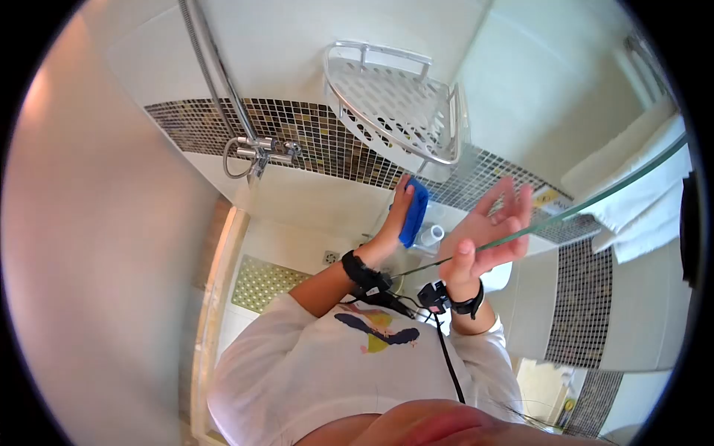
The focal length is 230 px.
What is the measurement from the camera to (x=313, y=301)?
0.376 m

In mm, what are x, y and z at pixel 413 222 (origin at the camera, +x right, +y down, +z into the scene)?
(99, -14, 352)

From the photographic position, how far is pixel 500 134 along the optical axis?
0.409 m

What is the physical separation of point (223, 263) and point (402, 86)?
1368mm

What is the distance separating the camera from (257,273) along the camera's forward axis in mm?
1358

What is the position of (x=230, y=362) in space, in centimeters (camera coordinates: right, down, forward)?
(-13.3, 14.5, 19.5)

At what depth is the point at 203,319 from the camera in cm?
110.8

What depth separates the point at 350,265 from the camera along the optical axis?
0.387m

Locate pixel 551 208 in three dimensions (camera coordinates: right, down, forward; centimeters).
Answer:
(65.6, -7.3, 52.3)

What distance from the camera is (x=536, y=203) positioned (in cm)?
54.4

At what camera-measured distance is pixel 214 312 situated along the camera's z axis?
1.156 metres

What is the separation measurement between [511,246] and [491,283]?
2.793 feet

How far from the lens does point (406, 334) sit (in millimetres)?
299

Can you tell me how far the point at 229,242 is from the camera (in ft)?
4.262
